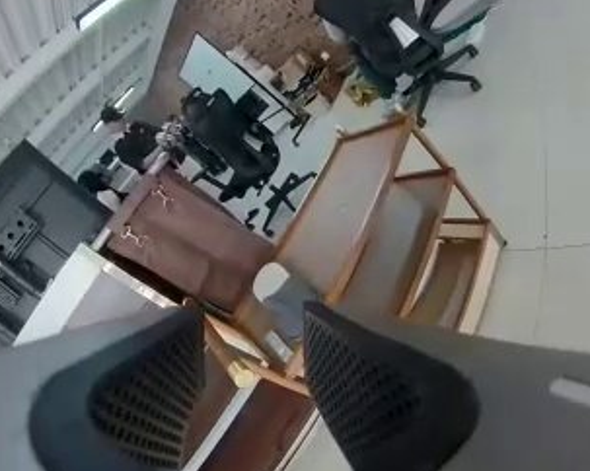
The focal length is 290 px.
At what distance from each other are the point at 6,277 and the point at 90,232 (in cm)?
40.1

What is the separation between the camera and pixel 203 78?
122.33 inches

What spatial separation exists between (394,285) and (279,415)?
0.700m

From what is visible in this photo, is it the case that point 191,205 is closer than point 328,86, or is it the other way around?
point 191,205

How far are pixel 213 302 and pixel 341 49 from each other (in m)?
3.205

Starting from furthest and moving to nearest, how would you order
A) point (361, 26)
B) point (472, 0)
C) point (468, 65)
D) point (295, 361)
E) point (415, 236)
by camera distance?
1. point (468, 65)
2. point (361, 26)
3. point (415, 236)
4. point (295, 361)
5. point (472, 0)

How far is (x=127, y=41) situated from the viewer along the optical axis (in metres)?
3.364

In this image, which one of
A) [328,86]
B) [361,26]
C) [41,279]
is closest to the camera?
[41,279]

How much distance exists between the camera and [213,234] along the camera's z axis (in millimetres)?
775

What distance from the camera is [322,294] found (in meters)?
0.593

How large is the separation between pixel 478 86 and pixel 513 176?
27.16 inches

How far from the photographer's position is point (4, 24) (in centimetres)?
122.6

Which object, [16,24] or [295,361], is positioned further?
[16,24]

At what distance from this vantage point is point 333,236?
672 mm

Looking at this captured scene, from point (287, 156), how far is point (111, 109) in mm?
1802

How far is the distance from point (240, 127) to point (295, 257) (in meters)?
1.485

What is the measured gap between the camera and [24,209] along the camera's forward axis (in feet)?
3.134

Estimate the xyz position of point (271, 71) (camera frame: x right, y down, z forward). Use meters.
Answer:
(-0.271, -2.133, 3.413)

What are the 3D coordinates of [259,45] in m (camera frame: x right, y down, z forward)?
(-0.410, -2.427, 3.233)

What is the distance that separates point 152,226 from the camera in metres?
0.674

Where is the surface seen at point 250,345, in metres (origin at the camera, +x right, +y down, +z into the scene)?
(-0.094, 0.245, 0.645)

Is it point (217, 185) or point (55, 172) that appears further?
point (217, 185)

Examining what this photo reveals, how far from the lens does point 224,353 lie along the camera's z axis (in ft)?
1.580
